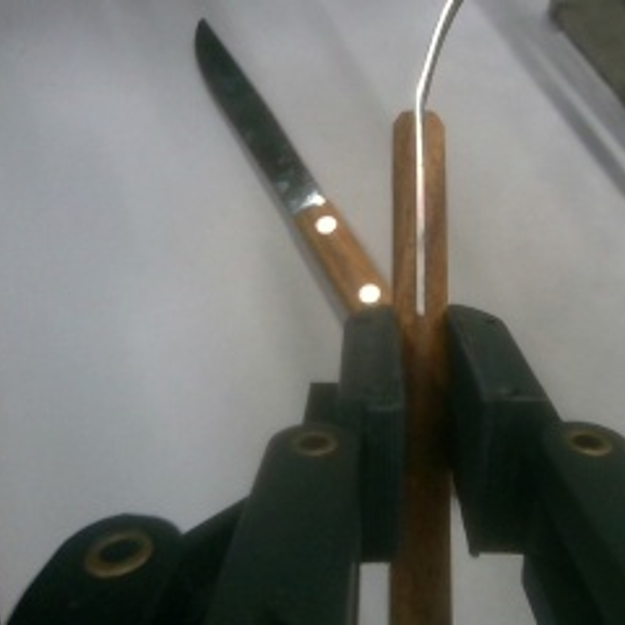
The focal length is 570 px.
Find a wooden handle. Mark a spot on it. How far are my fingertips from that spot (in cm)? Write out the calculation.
Where the fingertips would meet: at (413, 345), depth ~ 11.2 cm
Wooden handle: at (360, 285), depth ~ 16.6 cm
Ahead = object depth - fingertip depth = 16.6 - 11.2 = 5.4 cm
Right of the fingertips ~ -1.1 cm
Down from the fingertips ~ -1.5 cm
Straight-line distance = sqrt(ahead**2 + right**2 + down**2) = sqrt(5.4**2 + (-1.1)**2 + (-1.5)**2) = 5.7 cm
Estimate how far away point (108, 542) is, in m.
0.056
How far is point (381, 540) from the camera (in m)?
0.071
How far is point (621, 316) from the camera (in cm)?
18.0
